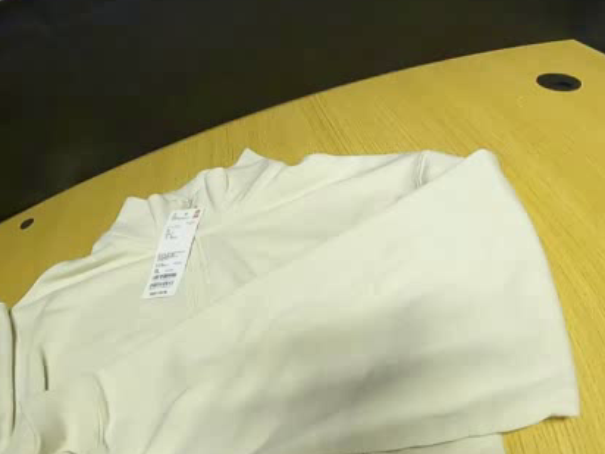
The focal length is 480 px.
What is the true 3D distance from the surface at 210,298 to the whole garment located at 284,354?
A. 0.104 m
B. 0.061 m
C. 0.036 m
A
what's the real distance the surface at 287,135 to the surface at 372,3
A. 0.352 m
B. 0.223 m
B
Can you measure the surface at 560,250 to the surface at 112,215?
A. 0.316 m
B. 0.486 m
B
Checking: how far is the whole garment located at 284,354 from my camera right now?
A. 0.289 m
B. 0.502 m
A
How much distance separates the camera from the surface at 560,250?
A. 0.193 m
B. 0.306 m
B
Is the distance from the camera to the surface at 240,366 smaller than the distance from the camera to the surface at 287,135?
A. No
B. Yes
B
